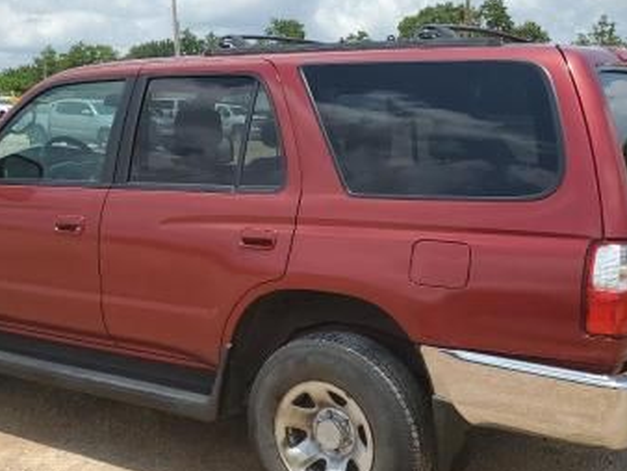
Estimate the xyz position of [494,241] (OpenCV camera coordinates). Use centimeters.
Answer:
(64, 2, 340)

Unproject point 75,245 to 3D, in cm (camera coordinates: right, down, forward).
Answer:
(-112, 5, 451)

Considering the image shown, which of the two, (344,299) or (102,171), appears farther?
(102,171)

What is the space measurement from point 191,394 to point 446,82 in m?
1.74

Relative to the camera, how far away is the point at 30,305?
15.6 ft

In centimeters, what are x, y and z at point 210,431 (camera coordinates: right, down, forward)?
(-56, 106, 515)

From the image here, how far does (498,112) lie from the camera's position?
3.55 m

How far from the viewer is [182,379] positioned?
4336 millimetres

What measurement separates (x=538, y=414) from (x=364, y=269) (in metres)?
0.83

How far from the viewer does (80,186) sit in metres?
4.59

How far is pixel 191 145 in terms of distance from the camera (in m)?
4.31

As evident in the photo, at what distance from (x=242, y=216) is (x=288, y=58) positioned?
71 cm

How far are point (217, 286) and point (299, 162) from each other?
0.63 meters

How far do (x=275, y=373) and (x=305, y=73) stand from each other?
1.25 meters

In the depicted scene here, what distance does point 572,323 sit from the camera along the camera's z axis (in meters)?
3.27

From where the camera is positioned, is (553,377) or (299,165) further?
(299,165)

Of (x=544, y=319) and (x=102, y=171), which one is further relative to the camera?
(x=102, y=171)

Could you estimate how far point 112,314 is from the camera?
14.6ft

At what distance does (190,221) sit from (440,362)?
4.21ft

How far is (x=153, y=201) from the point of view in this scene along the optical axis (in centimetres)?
428

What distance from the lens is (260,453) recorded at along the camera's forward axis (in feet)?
13.3
